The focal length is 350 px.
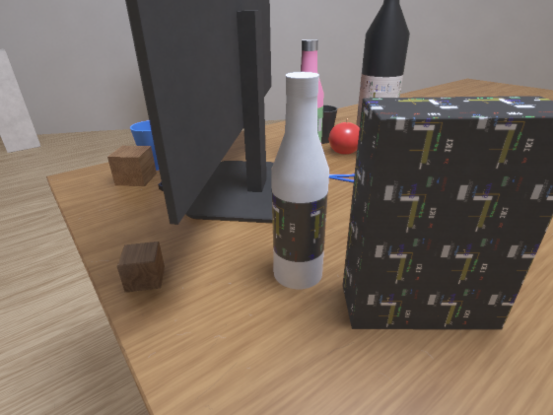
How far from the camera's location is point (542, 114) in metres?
0.249

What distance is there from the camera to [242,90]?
1.697ft

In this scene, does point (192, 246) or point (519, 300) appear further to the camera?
point (192, 246)

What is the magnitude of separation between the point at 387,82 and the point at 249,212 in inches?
16.69

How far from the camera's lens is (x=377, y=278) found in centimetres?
32.0

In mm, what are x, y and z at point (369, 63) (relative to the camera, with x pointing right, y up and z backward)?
(192, 298, -727)

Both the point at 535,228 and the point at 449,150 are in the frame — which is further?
the point at 535,228

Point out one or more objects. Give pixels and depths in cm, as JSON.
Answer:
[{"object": "block", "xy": [141, 266], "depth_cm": 39.1}, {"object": "bottle", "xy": [300, 188], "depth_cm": 34.1}]

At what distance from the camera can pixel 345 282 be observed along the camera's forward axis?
39.0cm

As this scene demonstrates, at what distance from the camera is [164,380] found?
309 mm

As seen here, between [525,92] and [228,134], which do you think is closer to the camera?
[228,134]

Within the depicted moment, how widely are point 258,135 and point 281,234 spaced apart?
225 millimetres

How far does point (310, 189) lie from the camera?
0.343 m

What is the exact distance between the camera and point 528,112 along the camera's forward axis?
10.00 inches

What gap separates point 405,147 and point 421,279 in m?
0.132

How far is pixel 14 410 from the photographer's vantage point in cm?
99.8

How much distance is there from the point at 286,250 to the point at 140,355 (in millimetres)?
176

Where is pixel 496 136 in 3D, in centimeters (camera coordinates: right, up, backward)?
(15.8, 5.1, -25.2)
